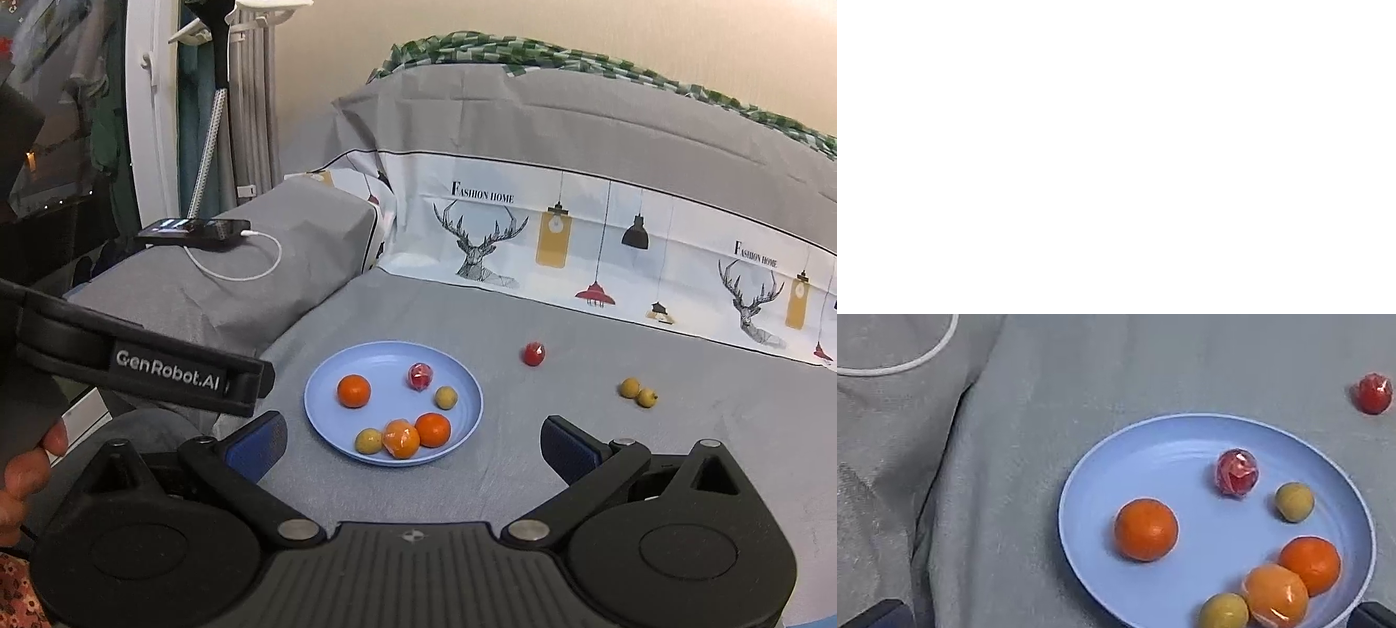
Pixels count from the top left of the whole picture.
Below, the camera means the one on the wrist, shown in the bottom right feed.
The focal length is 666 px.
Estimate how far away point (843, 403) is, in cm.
30.4
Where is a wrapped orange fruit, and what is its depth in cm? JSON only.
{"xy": [1278, 597], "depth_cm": 35.3}
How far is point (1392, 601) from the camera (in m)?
0.389
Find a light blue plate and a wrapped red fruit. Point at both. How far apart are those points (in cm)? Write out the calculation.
Light blue plate: pixel (1145, 440), depth: about 46.2 cm
Wrapped red fruit: pixel (1235, 472), depth: about 43.1 cm
Difference across the image: about 6.2 cm
Depth difference = 46.2 - 43.1 = 3.1 cm
Total distance = sqrt(difference across the image^2 + depth difference^2) = sqrt(6.2^2 + 3.1^2) = 6.9 cm
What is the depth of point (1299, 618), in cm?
35.6
